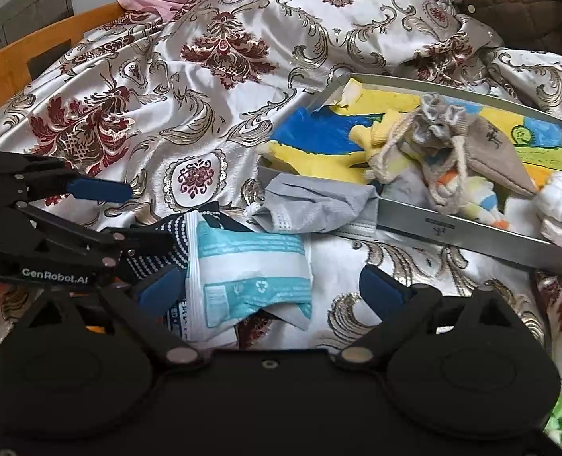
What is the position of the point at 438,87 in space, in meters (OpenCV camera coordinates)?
(0.243, -0.209, 0.370)

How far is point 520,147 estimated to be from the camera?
0.30 m

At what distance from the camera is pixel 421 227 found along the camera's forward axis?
244mm

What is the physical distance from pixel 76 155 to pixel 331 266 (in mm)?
332

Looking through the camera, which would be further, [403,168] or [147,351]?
[403,168]

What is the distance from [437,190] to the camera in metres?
0.23

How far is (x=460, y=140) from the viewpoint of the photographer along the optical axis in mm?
204

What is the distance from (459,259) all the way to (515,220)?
69 millimetres

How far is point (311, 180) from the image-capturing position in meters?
0.26

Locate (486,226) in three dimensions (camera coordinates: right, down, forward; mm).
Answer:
(171, 2, 206)

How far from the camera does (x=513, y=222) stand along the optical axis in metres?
0.21

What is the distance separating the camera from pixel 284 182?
273 millimetres

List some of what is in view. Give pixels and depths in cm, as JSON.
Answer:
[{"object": "beige drawstring pouch", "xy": [484, 145], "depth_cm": 22.0}]

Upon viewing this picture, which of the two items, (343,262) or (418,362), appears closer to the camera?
(418,362)

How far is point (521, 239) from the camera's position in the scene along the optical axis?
0.621 ft

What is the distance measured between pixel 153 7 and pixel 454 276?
0.99 meters

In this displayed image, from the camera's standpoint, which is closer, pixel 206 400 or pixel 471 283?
pixel 206 400

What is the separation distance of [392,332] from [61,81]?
1.737 ft
